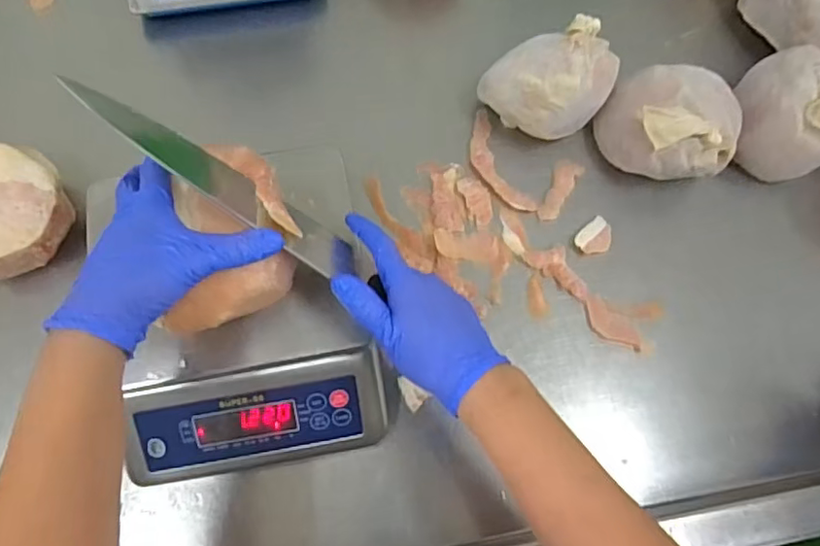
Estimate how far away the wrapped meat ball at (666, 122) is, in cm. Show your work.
Edge pixels: (592, 122), (741, 122)
Real span ≈ 16.1 cm
Span in pixels = 741 - 592 = 149 px
Focal length ≈ 590 px
Distance = focal length × real span / span in pixels = 590 × 16.1 / 149 = 63.8 cm
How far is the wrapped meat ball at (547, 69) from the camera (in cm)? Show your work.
Edge pixels: (484, 105), (609, 42)
Real span ≈ 15.1 cm
Span in pixels = √((609 - 484)² + (105 - 42)²) = 140 px
Distance = focal length × real span / span in pixels = 590 × 15.1 / 140 = 63.6 cm
